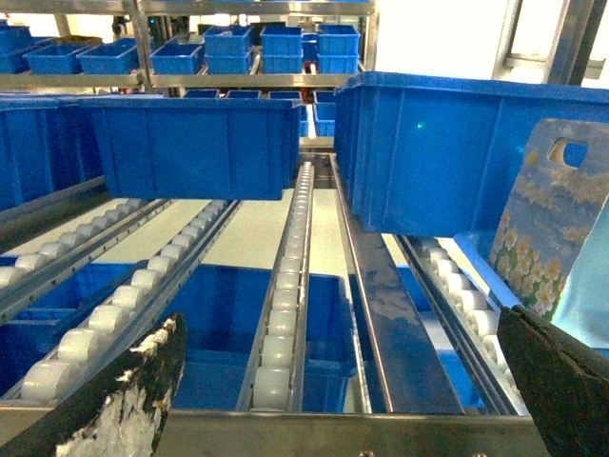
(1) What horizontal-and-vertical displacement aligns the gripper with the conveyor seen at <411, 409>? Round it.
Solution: Right by 5 centimeters / down by 12 centimeters
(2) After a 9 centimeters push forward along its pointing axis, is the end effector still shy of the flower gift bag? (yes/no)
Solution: Yes
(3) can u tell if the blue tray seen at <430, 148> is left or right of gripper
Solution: Right
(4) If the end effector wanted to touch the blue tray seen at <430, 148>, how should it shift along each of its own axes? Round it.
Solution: Right by 11 centimeters / down by 5 centimeters / forward by 32 centimeters
